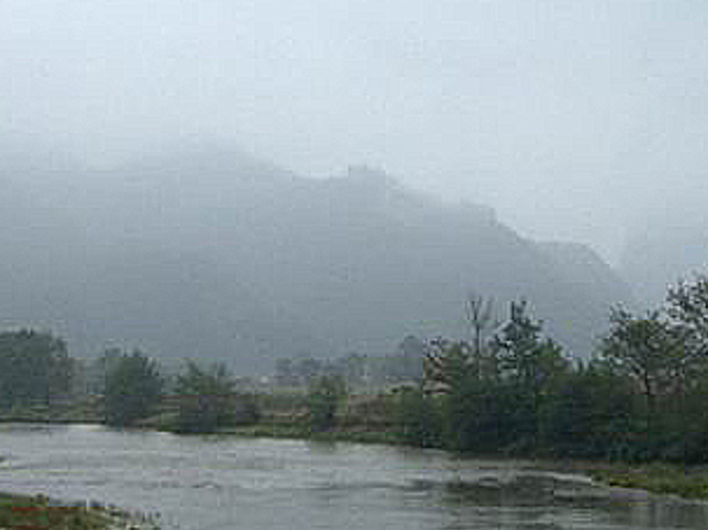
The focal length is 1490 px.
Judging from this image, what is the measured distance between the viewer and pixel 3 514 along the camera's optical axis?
41.8 meters

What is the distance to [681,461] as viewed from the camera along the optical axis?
7115cm

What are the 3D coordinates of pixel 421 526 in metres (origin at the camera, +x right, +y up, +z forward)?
(1.91, -7.43, 42.55)

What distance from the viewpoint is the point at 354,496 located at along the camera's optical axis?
52897 mm

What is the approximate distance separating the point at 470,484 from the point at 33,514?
74.0 ft

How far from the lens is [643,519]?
4656 cm

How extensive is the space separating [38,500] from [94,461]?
2554 cm

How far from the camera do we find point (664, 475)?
64.1m

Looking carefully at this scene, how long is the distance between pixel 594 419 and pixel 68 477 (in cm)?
2982

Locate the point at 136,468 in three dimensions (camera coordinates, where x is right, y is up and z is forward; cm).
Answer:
(-981, -917, 6702)

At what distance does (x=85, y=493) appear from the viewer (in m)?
52.4

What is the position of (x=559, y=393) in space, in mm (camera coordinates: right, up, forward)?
(10961, -6861, 80217)

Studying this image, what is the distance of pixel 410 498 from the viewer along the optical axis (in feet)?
172

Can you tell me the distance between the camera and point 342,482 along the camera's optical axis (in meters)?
59.9

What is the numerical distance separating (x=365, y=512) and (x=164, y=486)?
12.3 m

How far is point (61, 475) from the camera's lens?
61926 millimetres
